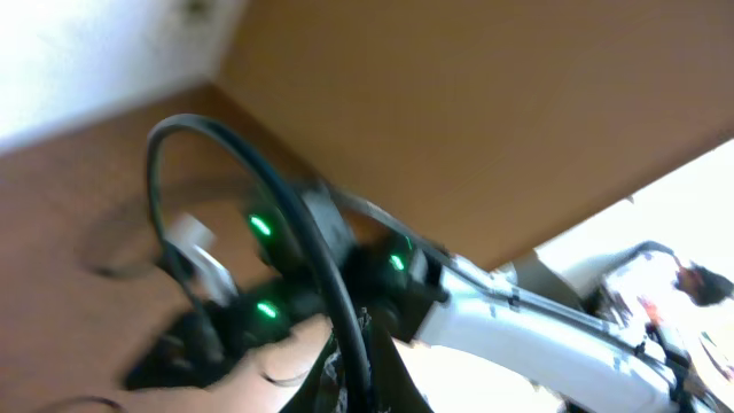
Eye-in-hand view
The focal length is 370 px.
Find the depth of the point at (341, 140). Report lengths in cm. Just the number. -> 92.5
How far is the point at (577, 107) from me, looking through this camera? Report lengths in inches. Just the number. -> 27.8
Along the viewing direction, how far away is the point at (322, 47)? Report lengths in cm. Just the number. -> 82.9
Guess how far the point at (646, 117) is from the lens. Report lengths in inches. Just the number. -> 26.2
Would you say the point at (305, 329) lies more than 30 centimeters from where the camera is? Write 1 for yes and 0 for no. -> 1
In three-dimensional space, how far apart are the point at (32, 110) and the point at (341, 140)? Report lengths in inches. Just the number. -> 22.6
